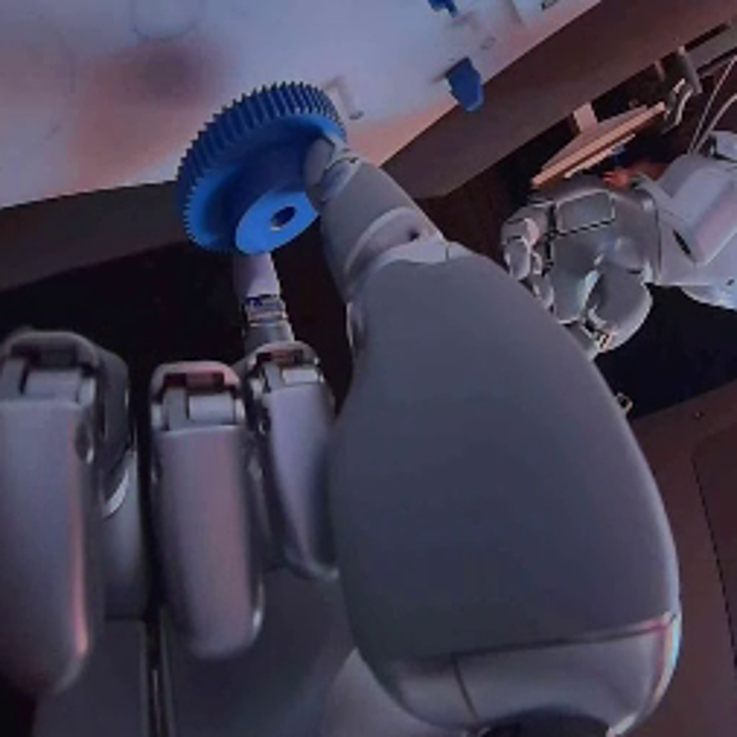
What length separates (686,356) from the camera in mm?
2429

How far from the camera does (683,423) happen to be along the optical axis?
239.8 cm

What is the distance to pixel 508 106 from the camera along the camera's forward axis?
15.21 inches

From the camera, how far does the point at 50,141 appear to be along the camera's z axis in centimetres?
11.2

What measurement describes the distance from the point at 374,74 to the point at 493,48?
97 mm

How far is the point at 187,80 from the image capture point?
132 mm

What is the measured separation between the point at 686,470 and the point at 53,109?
3.021 m

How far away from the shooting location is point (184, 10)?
0.325 ft

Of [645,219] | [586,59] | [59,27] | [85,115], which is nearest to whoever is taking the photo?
[59,27]

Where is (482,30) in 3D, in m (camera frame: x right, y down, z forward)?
(0.070, -0.162, 0.198)

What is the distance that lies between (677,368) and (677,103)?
6.712 ft

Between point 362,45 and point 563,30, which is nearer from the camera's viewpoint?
point 362,45

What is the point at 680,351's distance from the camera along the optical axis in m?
2.454

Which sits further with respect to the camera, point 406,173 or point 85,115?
point 406,173

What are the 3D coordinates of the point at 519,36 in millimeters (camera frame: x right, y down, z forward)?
(108, -183, 225)

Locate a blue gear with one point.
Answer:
(254, 170)

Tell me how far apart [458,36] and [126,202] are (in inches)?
8.11

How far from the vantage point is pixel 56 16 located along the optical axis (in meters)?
0.071
